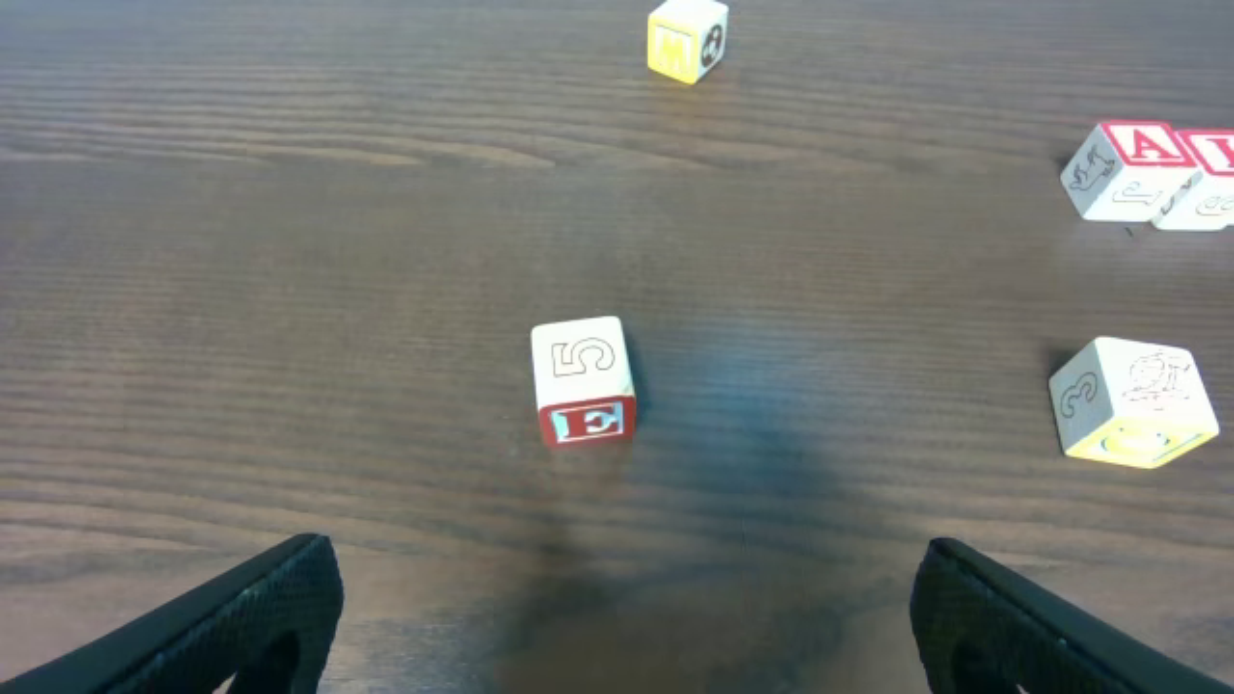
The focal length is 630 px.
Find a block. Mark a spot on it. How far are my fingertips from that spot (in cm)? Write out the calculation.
Where the fingertips would meet: pixel (615, 569), depth ≈ 9.5 cm
Block: pixel (1132, 411), depth ≈ 19.0 cm
Forward = object depth - fingertip depth = 19.0 - 9.5 = 9.5 cm
Right of the fingertips ≈ 15.7 cm
Down from the fingertips ≈ -1.4 cm
Distance = √(forward² + right² + down²) = √(9.5² + 15.7² + (-1.4)²) = 18.4 cm
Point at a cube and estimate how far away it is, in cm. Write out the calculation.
Location: (683, 35)
Edge pixels: (648, 42), (725, 42)
Size in the image = 725 - 648 = 77 px
Real size ≈ 4.1 cm
Depth = focal length × real size / size in the image = 630 × 4.1 / 77 = 33.5 cm
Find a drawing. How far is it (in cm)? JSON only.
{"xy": [1099, 170], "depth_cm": 26.5}
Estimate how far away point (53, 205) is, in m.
0.28
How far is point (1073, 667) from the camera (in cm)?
6.3
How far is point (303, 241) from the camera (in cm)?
26.6
